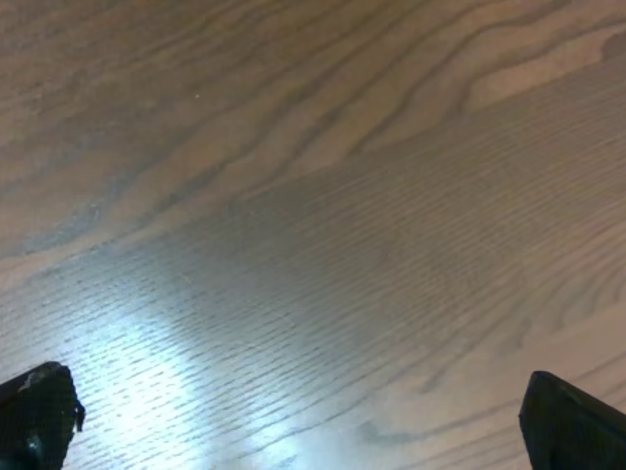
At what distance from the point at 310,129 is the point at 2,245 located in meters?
0.18

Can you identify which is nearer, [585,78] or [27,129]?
[27,129]

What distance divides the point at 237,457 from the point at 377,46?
27.1 centimetres

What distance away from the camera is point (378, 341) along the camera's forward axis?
312mm

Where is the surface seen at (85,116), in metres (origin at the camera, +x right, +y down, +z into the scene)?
(-0.116, -0.060, 0.231)

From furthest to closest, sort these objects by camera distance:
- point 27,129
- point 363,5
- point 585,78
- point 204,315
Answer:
1. point 585,78
2. point 204,315
3. point 363,5
4. point 27,129

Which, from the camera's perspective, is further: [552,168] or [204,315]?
[552,168]

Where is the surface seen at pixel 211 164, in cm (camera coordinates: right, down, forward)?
(-5.6, -3.9, 25.3)

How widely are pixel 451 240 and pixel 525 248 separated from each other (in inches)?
2.27

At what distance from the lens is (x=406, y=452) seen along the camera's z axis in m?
0.34

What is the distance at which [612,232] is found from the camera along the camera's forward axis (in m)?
0.34

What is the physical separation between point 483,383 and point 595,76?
0.22 metres

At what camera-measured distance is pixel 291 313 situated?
28.9 cm

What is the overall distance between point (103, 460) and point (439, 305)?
236mm

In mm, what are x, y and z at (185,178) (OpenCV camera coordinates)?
(-70, -31, 252)

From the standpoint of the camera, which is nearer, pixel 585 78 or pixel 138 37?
pixel 138 37

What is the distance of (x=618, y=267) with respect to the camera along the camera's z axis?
350 millimetres

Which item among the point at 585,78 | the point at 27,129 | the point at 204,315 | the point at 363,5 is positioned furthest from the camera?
the point at 585,78

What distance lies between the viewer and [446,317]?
321 millimetres

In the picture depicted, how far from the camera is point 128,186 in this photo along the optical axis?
24.5 centimetres

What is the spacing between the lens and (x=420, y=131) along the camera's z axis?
28.2 cm

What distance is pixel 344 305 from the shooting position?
0.30 metres

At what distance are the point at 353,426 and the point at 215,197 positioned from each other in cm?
18.6
